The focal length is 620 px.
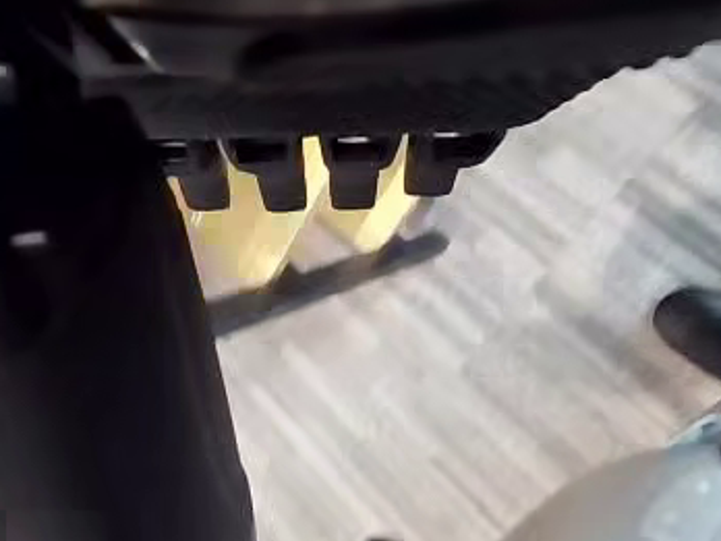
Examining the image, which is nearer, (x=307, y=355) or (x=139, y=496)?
(x=139, y=496)

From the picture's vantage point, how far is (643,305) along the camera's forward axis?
0.607 meters

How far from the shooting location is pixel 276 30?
2.17 inches

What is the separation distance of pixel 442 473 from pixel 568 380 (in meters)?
0.194

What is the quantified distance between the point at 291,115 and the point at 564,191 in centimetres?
58.5

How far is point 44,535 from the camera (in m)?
0.051

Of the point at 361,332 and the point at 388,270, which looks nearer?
the point at 388,270

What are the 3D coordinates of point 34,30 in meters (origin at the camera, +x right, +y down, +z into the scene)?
(-0.026, -0.019, 0.047)

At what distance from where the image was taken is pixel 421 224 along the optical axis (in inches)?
26.04

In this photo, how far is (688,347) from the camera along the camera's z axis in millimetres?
584

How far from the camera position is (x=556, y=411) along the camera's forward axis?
0.665 metres

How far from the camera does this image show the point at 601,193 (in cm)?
60.4

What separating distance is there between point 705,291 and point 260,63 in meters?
0.600

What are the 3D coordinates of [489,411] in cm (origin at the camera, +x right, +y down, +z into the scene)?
(14.1, 15.5, 70.0)

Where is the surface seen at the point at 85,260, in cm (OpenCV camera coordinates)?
(-2.3, -0.1, 5.0)

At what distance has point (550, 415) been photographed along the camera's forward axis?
66.9 cm

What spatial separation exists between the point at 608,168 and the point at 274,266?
32.9 centimetres

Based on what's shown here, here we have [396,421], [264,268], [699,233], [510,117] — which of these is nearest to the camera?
[510,117]

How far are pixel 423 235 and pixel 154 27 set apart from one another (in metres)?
0.608

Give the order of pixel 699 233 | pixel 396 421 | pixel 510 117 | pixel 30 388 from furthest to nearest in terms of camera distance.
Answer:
pixel 396 421 > pixel 699 233 > pixel 510 117 > pixel 30 388

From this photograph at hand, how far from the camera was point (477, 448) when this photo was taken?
71.5 cm

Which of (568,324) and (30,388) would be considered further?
(568,324)

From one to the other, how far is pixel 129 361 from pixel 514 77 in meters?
0.049
